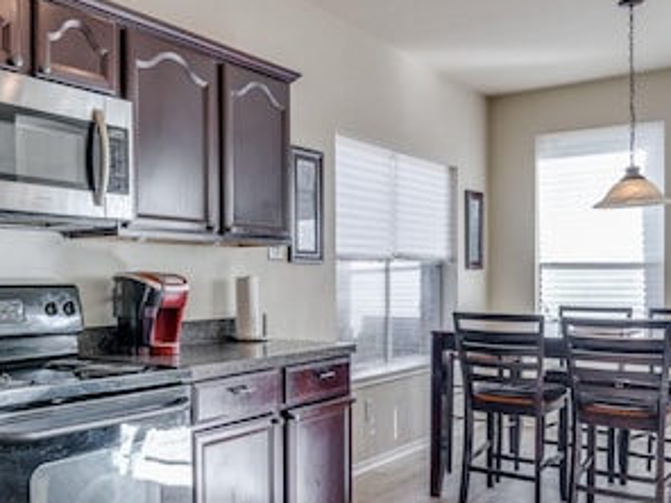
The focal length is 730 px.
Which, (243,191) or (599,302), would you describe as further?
(599,302)

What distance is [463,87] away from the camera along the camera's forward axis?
5948 millimetres

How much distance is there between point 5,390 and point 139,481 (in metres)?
0.55

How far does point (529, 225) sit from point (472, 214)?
1.57ft

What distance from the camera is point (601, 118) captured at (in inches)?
232

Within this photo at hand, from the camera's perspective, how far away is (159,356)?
101 inches

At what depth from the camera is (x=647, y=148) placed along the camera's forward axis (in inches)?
228

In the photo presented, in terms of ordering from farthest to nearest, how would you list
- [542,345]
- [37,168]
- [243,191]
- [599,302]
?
[599,302], [542,345], [243,191], [37,168]

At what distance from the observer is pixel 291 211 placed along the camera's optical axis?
3489 mm

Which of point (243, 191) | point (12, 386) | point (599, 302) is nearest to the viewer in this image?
point (12, 386)

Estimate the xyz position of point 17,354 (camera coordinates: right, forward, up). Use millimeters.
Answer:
(-1070, 2311, -346)

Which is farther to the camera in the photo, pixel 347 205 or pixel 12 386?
pixel 347 205

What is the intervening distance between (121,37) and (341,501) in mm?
2066

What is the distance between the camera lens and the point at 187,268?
125 inches

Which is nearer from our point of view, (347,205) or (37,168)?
(37,168)

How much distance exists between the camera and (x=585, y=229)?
5981 mm

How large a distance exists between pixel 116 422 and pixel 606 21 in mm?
3864

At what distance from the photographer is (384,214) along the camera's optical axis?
15.8 feet

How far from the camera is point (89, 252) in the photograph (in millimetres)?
2709

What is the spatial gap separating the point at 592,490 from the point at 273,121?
7.26 ft

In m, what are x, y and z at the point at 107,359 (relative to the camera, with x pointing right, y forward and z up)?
(-0.79, 2.44, -0.37)

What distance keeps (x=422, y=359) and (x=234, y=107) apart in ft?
9.19

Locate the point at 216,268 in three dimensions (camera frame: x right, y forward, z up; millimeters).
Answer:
(-558, 3363, -80)
